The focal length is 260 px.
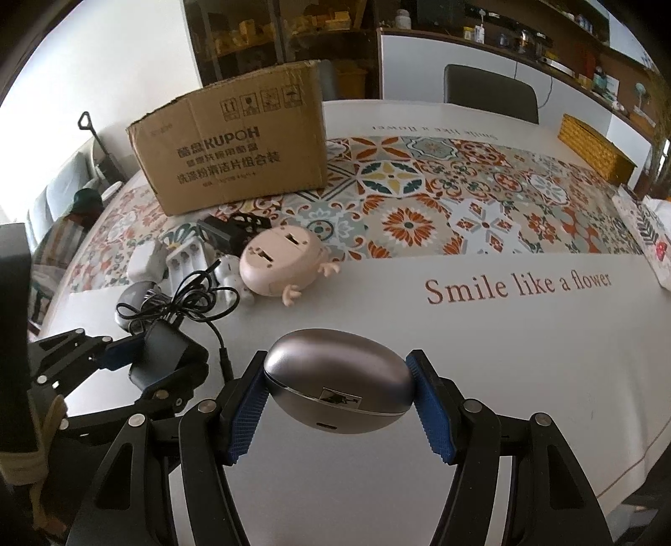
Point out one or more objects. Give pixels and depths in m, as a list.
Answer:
- grey egg-shaped case (337,384): 0.089 m

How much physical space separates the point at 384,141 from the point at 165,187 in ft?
1.14

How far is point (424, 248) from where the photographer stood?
0.23 m

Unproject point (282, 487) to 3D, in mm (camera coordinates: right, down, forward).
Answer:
(-37, 129, 129)

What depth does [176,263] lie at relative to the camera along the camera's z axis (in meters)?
0.24

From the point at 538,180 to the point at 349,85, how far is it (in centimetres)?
109.2

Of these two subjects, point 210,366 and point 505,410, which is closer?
point 505,410

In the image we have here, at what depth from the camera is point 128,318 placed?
0.547 feet

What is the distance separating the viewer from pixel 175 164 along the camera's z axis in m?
0.23

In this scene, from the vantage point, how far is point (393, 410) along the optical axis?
0.09 meters

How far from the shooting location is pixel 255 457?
0.14m

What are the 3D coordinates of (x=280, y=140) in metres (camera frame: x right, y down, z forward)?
(-0.061, -0.154, 0.231)

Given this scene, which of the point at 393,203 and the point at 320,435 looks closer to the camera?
the point at 320,435

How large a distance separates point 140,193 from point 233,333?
0.45 metres

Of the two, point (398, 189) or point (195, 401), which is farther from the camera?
point (398, 189)

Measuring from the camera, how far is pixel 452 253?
0.751ft

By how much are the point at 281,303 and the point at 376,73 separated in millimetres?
1240

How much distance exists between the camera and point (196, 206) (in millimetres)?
290
